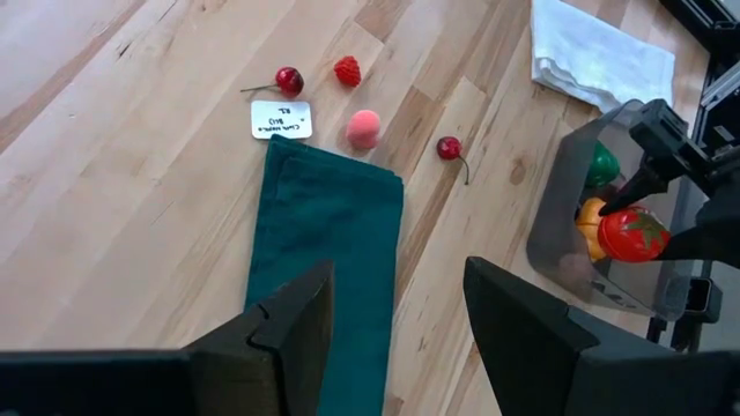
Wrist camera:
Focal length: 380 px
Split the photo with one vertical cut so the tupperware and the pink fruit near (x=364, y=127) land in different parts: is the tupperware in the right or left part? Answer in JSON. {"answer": "right"}
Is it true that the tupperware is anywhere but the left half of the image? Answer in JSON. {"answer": "yes"}
